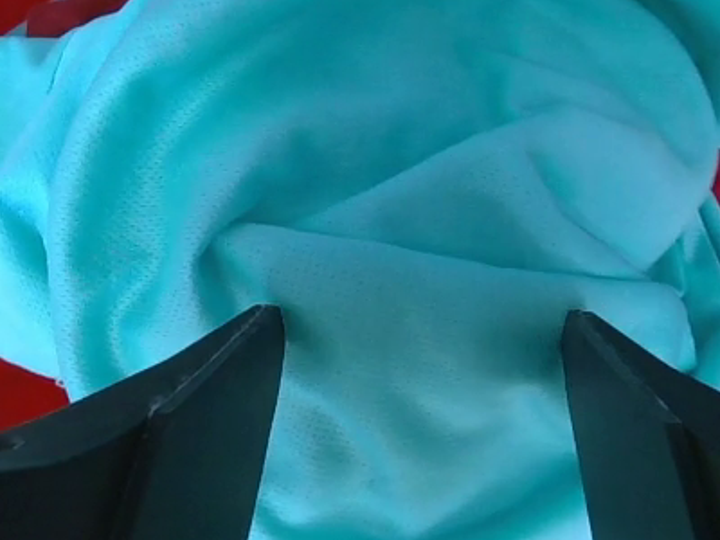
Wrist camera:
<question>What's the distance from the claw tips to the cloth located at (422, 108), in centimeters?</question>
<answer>4.5 centimeters</answer>
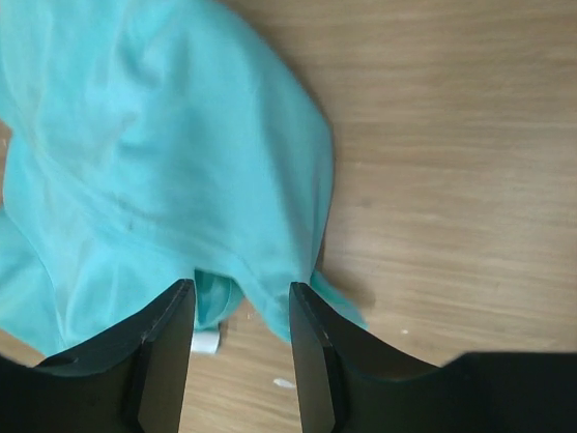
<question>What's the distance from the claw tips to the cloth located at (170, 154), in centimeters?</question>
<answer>11.6 centimeters</answer>
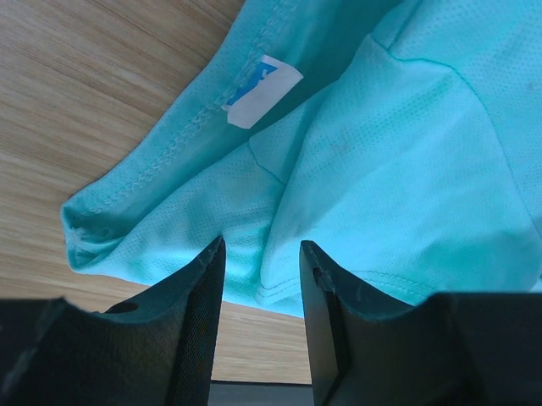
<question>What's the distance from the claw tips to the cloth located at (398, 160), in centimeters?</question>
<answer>6.7 centimeters</answer>
